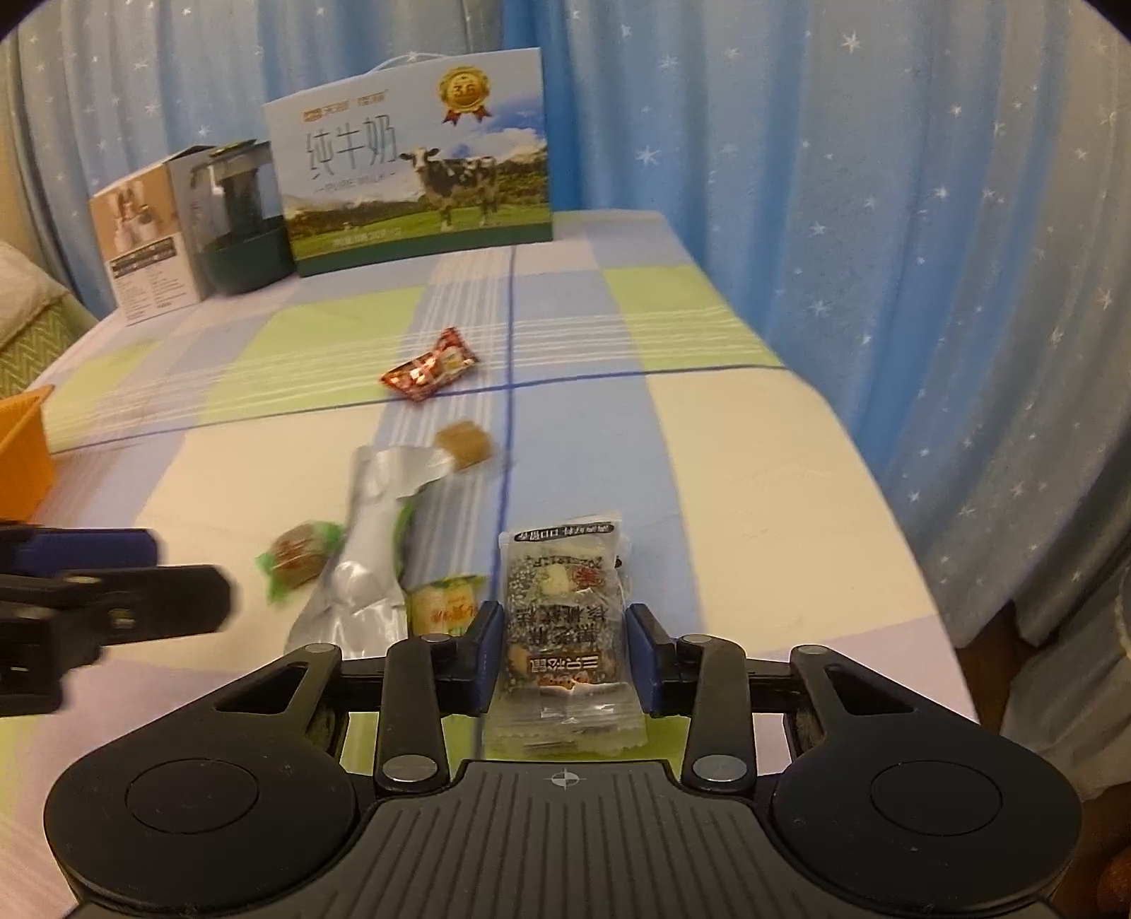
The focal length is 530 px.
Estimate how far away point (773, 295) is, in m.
0.660
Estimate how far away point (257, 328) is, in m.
0.394
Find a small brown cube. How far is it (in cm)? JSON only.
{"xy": [464, 444], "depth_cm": 24.3}
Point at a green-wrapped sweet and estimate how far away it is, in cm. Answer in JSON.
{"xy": [297, 555], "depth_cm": 19.6}
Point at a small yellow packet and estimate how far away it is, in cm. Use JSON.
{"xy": [444, 605], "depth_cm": 17.8}
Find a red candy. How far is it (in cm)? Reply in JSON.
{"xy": [426, 366], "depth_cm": 28.6}
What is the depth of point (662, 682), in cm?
9.3
